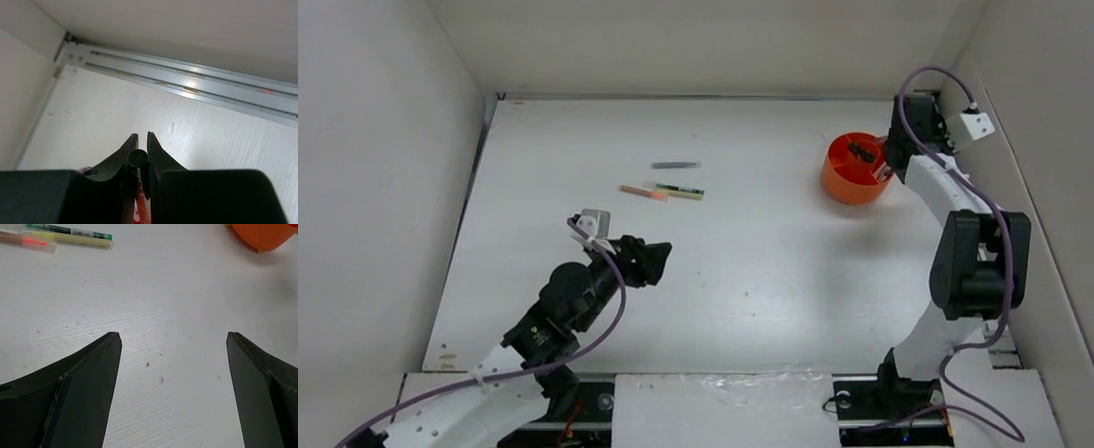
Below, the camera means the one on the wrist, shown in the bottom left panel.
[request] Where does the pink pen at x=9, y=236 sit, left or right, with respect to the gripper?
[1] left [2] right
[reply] [1]
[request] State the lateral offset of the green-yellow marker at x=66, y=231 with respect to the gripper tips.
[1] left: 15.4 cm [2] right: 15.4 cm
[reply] [1]
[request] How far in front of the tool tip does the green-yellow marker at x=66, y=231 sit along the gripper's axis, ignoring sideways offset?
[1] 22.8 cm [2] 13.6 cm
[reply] [1]
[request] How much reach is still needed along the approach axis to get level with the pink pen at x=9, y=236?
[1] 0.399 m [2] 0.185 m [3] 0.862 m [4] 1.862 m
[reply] [2]
